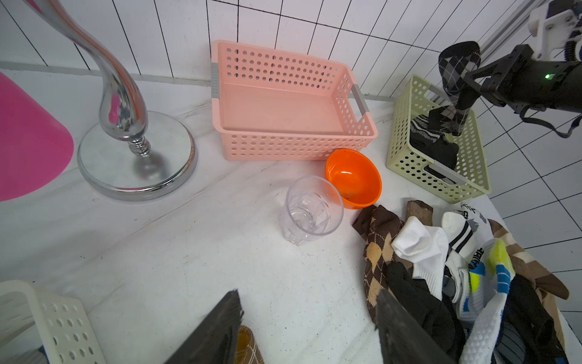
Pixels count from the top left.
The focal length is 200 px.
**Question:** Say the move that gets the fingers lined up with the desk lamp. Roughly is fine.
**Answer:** 21 cm left, 5 cm up

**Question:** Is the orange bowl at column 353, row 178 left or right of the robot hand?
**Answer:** right

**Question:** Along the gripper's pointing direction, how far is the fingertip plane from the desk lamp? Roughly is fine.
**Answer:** 19 cm

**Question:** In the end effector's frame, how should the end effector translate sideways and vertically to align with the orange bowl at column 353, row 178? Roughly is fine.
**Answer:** 10 cm right, 9 cm down

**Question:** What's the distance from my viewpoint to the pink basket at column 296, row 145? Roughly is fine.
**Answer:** 36 cm

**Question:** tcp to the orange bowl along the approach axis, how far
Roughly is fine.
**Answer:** 30 cm

